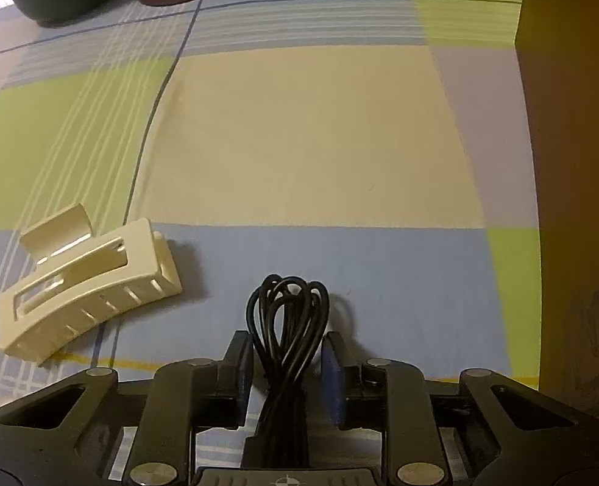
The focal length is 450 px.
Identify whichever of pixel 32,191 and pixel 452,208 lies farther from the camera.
Pixel 32,191
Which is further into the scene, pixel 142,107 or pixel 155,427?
Pixel 142,107
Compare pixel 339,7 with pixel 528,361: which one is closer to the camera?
Pixel 528,361
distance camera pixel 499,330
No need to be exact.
17 cm
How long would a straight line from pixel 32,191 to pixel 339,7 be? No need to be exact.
25 cm
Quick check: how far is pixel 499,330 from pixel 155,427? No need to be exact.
14 cm
